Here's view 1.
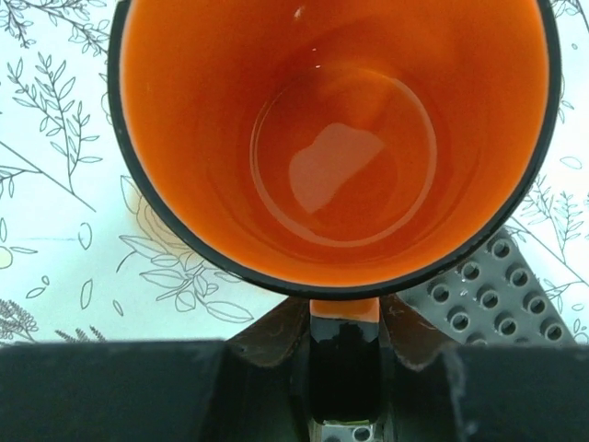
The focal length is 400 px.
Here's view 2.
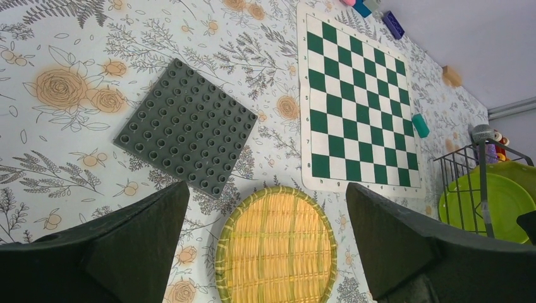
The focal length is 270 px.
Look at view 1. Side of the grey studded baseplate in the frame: right.
